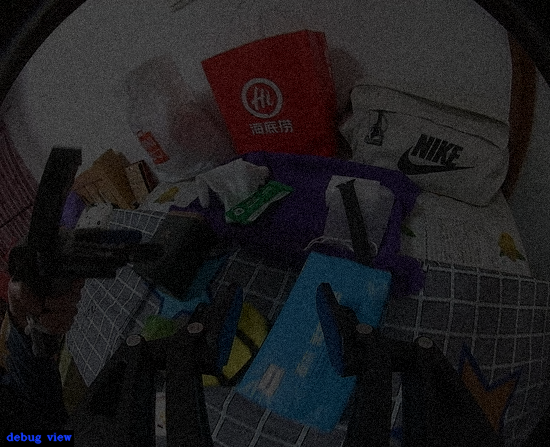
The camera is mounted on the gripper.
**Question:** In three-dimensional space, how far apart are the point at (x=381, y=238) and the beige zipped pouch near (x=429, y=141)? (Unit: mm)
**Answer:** about 187mm

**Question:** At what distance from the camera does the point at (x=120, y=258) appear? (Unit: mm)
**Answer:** about 141mm

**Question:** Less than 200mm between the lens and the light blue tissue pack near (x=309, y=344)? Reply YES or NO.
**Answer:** YES

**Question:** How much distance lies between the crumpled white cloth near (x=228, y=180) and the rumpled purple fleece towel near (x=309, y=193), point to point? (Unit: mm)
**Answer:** about 145mm

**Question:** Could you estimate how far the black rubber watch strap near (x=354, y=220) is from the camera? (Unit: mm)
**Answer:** about 270mm

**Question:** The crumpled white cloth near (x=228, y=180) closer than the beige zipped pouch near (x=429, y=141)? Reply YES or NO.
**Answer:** NO

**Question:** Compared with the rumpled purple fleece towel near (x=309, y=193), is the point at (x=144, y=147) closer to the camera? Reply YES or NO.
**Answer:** NO

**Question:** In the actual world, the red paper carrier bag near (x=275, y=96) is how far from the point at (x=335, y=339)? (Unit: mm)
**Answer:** about 386mm

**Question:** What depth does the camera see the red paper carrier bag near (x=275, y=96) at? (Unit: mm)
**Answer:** about 327mm

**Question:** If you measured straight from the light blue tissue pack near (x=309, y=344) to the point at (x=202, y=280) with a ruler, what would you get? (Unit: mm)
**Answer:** about 199mm

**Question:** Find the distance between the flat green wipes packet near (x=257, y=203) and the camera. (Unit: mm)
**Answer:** about 346mm

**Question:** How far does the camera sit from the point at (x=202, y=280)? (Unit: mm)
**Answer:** about 294mm

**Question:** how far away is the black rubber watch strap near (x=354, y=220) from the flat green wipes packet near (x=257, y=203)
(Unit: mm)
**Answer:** about 158mm

